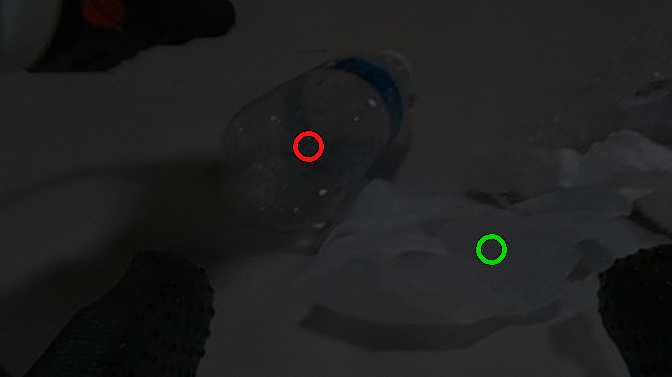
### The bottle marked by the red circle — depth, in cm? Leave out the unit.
23.7

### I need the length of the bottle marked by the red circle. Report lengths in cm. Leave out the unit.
9.3

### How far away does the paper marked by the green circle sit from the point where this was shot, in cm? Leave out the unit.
20.4

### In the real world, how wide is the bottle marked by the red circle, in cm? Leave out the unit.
5.4

